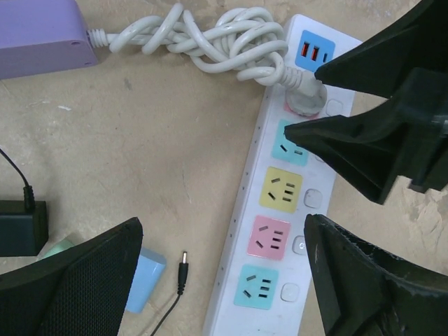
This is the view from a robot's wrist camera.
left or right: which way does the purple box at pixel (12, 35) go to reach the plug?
right
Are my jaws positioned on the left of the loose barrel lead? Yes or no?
no
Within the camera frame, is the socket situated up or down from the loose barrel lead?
up
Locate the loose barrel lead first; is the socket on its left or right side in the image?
right
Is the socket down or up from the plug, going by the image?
down
